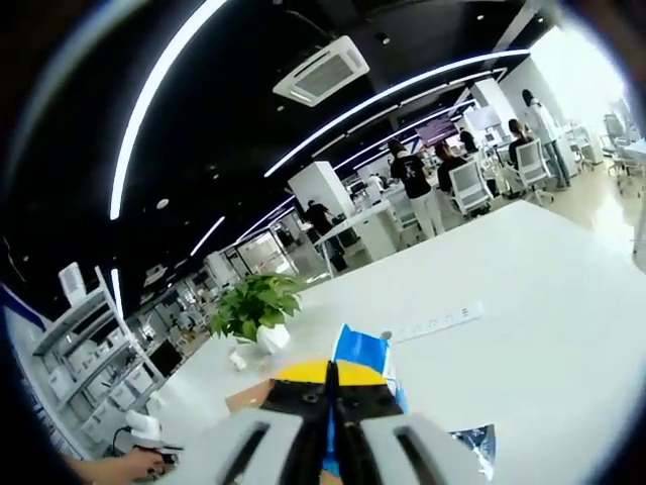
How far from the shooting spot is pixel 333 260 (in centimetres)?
422.3

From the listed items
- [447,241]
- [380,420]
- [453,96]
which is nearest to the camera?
[380,420]

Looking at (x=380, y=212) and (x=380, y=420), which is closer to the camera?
(x=380, y=420)

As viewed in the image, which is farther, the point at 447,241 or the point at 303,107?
the point at 303,107

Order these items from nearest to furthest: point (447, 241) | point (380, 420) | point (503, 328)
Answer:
point (380, 420) < point (503, 328) < point (447, 241)

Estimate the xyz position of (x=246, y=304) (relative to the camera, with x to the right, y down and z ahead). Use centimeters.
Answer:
(-29.6, 15.2, 68.9)

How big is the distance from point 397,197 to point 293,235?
143.92 inches

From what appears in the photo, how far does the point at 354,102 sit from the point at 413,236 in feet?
8.62

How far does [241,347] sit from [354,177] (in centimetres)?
579.2

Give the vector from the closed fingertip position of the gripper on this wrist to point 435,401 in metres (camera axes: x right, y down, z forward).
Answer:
(0.162, 0.181, 0.142)

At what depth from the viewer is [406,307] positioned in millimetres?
586

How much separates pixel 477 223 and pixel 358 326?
0.68 m

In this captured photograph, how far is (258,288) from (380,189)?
5290mm

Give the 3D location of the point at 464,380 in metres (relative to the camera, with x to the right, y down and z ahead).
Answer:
(0.227, 0.204, 0.270)

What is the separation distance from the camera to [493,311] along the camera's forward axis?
0.36 m

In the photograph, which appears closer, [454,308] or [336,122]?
[454,308]

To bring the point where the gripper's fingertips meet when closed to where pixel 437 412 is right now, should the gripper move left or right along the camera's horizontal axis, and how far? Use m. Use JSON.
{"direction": "right", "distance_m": 0.158}

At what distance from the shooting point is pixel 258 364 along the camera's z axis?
73.2 centimetres

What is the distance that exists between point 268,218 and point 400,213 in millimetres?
4035

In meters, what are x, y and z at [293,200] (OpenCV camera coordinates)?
(-1.134, -1.760, 5.986)

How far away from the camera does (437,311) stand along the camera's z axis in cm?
48.5

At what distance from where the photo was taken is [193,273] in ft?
17.73

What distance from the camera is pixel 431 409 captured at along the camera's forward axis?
10.24 inches

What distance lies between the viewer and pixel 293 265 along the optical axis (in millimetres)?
5657

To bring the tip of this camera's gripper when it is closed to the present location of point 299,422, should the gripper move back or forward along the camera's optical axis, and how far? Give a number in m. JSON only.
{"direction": "back", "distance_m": 0.073}

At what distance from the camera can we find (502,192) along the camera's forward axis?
2749 millimetres

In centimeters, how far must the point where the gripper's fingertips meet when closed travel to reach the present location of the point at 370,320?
53.0
